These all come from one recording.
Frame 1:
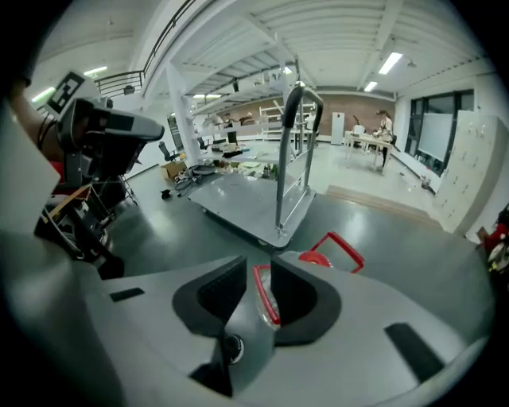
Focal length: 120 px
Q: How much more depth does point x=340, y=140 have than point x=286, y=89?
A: 3.51 m.
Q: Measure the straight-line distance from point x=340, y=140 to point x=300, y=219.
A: 5.74 m.
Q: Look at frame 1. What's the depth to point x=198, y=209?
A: 1.29 m.
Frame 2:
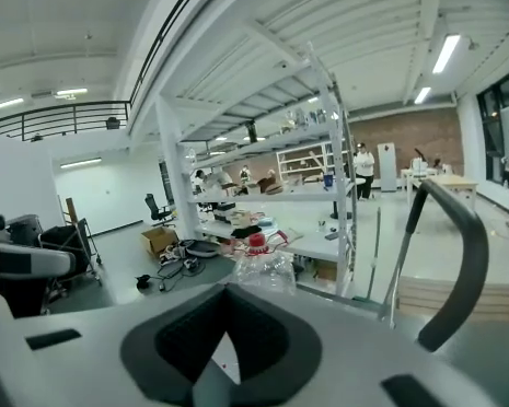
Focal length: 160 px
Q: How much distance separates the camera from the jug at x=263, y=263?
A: 0.57 m.
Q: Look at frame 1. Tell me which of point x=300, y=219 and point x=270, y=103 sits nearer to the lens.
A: Point x=300, y=219.
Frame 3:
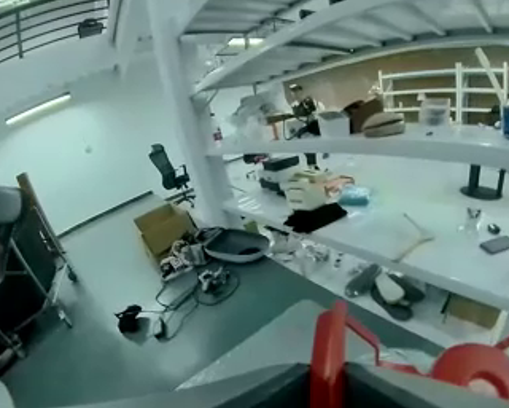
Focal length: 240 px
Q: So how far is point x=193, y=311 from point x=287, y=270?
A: 0.59 m.
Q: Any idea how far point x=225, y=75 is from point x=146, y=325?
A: 1.45 m.
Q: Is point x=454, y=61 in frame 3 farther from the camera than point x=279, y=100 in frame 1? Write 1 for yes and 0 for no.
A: 0
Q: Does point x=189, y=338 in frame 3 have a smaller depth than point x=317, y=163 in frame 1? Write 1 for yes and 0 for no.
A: 1
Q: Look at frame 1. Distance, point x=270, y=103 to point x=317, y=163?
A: 4.89 m.
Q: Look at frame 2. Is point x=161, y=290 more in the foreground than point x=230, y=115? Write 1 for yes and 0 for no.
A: 1
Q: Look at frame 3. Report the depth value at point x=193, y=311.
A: 1.30 m.
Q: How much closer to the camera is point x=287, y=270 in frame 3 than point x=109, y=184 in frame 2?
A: 2.70 m.
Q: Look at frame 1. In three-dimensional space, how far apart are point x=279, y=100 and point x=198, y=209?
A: 7.01 m.
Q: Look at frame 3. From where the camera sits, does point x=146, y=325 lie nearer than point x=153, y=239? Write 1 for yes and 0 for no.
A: 1
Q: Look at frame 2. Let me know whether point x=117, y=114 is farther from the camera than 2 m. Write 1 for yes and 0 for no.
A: 1
